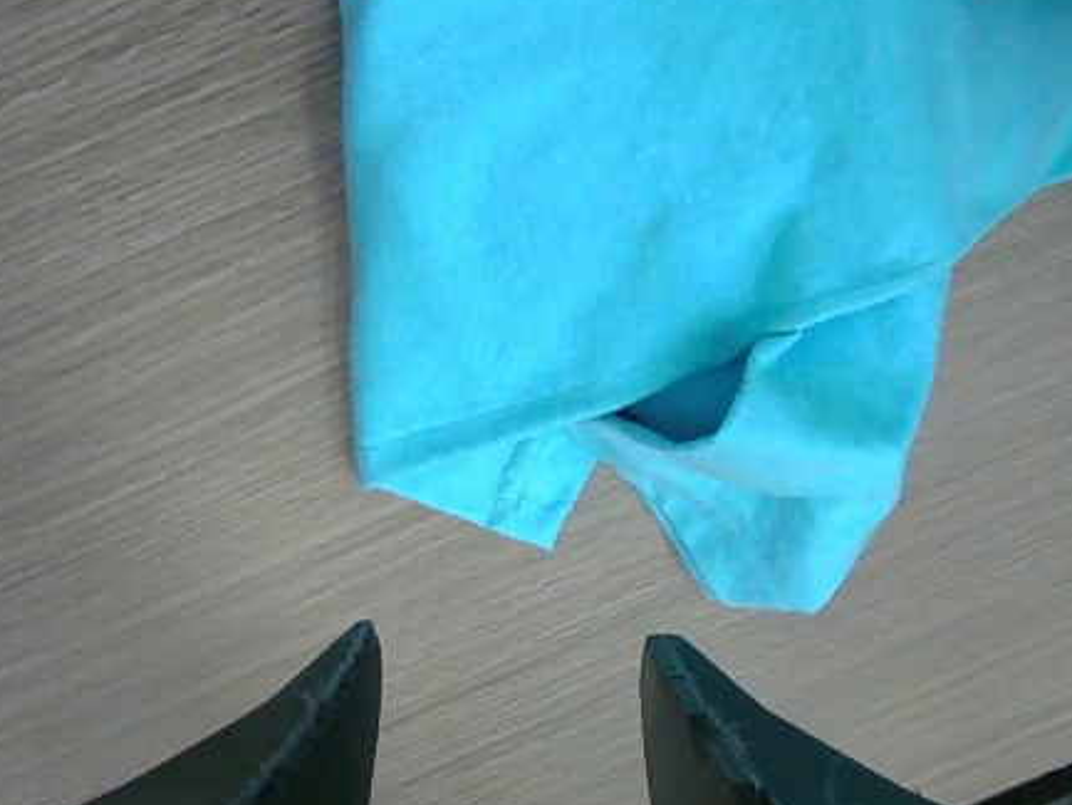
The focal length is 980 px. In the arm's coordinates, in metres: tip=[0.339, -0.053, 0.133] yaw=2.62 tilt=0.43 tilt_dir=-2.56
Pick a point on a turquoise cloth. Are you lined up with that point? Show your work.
Turquoise cloth: pixel (677, 172)
Going straight down, the gripper lands at: (437, 404)
Gap right in the picture: about 0.054 m
Gap up in the picture: about 0.054 m
Picture right, in the arm's axes = (cos(yaw), sin(yaw)) = (cos(2.62), sin(2.62)) = (-0.867, 0.498)
Picture up, in the arm's axes = (-sin(yaw), cos(yaw)) = (-0.498, -0.867)
Move = gap right * picture right + gap up * picture up = 0.054 * (-0.867, 0.498) + 0.054 * (-0.498, -0.867) = (-0.074, -0.020) m
Target = tip + move = (0.339, -0.053) + (-0.074, -0.020) = (0.265, -0.073) m
Distance to move = sqrt((-0.074)^2 + (-0.020)^2) = 0.077 m
Lined up (within 0.02 m)? 0.077 >= 0.02, so no
